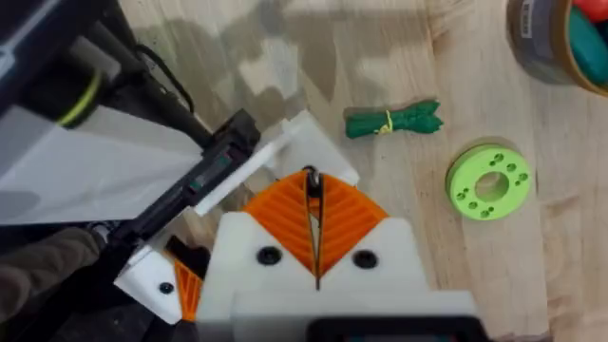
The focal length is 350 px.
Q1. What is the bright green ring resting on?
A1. A light wooden surface

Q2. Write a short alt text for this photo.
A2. An orange and white gripper is held over a wooden surface with a tied green bundle, a bright green ring and a container on it.

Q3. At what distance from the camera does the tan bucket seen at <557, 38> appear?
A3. Roughly 0.267 m.

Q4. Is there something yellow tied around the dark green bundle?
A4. Yes, a yellow tie is wrapped around it.

